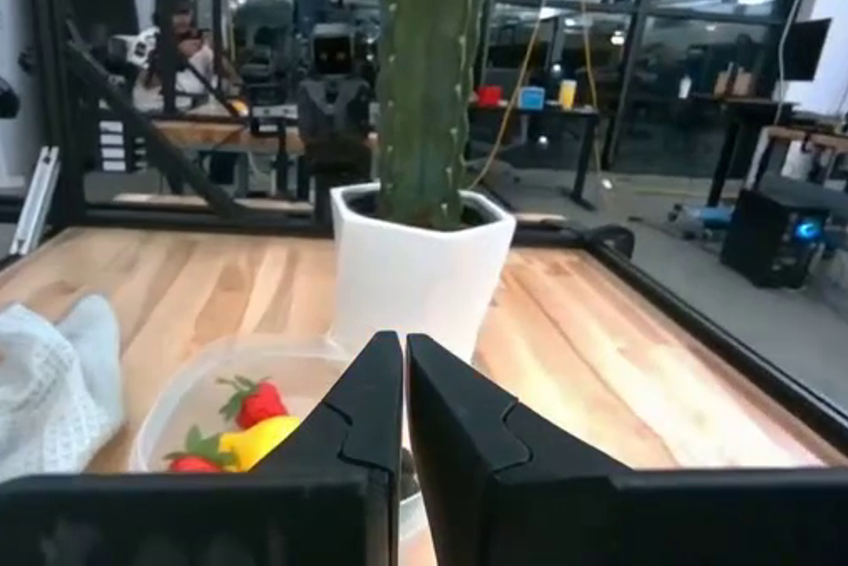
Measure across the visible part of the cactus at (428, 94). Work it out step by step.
Physical span ~ 6.4 cm
Edges: (378, 92), (468, 97)
Span in pixels = sqrt((468 - 378)**2 + (97 - 92)**2) = 90 px
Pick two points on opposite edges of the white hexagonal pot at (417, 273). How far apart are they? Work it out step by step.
Physical span ~ 12.6 cm
Edges: (338, 265), (498, 279)
Span in pixels = sqrt((498 - 338)**2 + (279 - 265)**2) = 161 px
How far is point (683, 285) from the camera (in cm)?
302.3
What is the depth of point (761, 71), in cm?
369.2
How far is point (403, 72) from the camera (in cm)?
37.6
